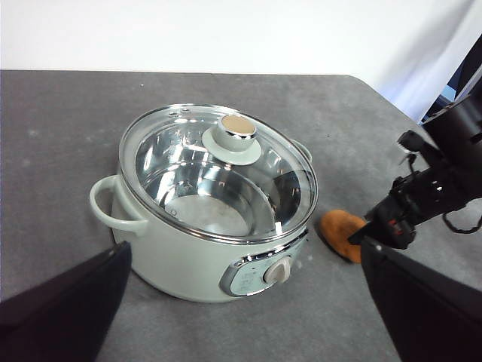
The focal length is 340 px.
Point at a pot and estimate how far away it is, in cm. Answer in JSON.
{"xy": [215, 191], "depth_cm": 53.9}
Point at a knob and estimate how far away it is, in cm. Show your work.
Location: (279, 271)
Edge pixels: (266, 269), (290, 269)
Apparent size = 290 - 266 = 24 px
Actual size: about 2.6 cm
Distance = focal length * actual size / apparent size = 340 * 2.6 / 24 = 36.8 cm
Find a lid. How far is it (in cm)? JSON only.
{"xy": [233, 192], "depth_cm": 53.1}
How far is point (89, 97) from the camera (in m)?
0.67
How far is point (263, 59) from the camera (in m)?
0.95
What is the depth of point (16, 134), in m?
0.54
